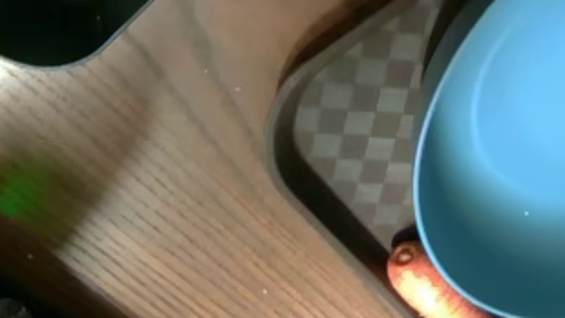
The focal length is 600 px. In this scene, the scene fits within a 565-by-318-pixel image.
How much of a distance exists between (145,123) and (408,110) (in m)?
0.112

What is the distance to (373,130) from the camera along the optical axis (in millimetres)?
261

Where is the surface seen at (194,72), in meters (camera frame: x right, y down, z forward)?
(-0.034, -0.035, 0.235)

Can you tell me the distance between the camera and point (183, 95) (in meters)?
0.240

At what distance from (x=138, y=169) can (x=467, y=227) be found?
146 mm

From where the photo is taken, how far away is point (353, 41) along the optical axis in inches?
9.11

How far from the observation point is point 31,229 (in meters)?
0.266

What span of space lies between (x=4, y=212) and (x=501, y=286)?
0.716 ft

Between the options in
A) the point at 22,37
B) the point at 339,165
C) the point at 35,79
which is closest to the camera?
the point at 22,37

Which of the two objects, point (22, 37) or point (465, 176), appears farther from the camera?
point (465, 176)

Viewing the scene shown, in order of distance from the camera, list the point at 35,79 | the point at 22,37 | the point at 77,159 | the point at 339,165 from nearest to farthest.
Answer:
the point at 22,37
the point at 35,79
the point at 77,159
the point at 339,165

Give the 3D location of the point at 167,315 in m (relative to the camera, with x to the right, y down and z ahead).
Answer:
(-0.058, 0.078, 0.308)

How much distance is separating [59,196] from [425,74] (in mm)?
163

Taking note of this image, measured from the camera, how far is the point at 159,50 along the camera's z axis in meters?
0.228

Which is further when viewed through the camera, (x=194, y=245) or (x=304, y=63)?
(x=194, y=245)

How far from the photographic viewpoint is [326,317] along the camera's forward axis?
12.86 inches

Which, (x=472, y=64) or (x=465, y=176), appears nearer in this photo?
(x=472, y=64)

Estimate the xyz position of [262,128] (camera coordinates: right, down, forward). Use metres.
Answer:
(-0.008, -0.013, 0.254)

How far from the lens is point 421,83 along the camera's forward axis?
0.825 ft

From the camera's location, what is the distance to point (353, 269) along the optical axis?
11.47 inches

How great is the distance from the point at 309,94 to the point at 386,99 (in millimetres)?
34

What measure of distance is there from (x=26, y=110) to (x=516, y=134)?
209 mm

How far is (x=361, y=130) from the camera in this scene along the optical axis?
261 mm
